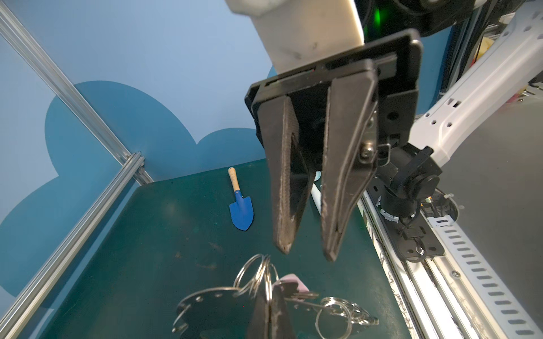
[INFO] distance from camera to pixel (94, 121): 22 inches
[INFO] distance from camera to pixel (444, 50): 19 inches
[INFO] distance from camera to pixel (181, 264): 17 inches
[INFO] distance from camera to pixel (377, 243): 14 inches
